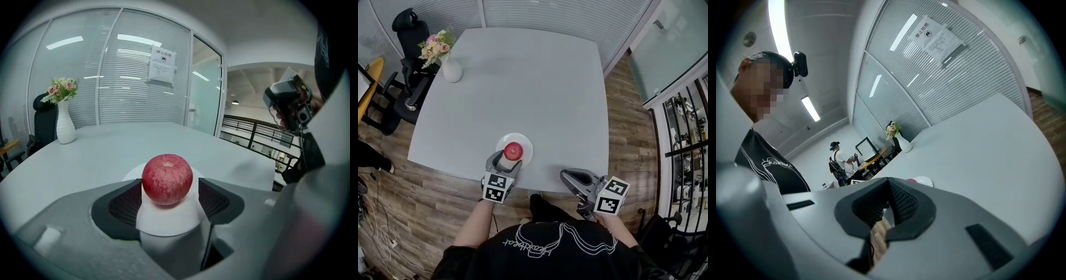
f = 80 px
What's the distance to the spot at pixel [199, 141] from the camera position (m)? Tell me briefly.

0.404m, roughly.

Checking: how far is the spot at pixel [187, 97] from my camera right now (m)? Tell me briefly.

Close to 1.115m.

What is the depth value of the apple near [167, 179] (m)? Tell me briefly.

0.082m or so.

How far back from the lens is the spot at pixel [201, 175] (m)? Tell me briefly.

I'd estimate 0.154m.

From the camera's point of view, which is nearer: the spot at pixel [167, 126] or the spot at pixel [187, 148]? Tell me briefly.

The spot at pixel [187, 148] is the nearer one.

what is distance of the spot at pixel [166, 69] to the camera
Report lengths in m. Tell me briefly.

The spot at pixel [166, 69] sits about 0.843m away.

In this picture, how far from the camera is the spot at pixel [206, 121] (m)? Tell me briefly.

The spot at pixel [206, 121] sits about 1.806m away.

